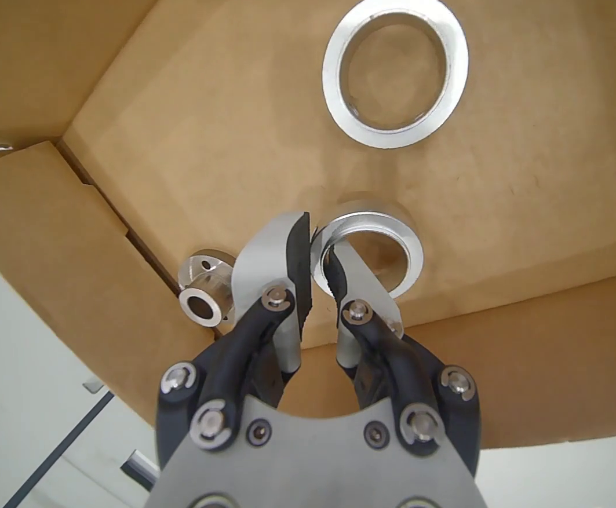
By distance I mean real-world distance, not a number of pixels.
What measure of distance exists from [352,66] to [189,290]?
0.148 m

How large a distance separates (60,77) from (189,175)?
0.078 m

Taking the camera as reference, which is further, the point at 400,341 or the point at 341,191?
the point at 341,191

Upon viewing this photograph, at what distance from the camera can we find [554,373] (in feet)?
0.333

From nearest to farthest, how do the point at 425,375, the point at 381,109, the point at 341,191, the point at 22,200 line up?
the point at 425,375, the point at 381,109, the point at 341,191, the point at 22,200

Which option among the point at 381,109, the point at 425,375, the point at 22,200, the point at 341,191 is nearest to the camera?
the point at 425,375

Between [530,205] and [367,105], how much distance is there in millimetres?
79

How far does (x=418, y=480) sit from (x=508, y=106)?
0.388ft

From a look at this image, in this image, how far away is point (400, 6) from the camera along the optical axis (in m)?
0.079

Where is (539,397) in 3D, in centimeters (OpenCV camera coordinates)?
(8.8, 5.5, 10.0)

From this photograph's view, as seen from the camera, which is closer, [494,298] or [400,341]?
[400,341]

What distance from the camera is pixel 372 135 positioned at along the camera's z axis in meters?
0.103

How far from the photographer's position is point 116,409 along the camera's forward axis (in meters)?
0.613

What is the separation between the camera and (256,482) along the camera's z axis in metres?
0.054

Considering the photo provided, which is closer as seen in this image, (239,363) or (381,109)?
(239,363)

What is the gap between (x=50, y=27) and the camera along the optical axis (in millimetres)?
103

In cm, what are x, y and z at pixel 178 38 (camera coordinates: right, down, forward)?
(-5.9, -9.7, 11.7)

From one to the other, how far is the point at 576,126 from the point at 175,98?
17.1 centimetres

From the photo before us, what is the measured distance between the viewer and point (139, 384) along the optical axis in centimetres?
17.6

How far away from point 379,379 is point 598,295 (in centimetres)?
11.4

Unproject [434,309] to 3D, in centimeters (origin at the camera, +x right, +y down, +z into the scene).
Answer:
(6.9, 3.0, 14.8)

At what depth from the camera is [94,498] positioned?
517 millimetres

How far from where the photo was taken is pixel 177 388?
0.073 metres
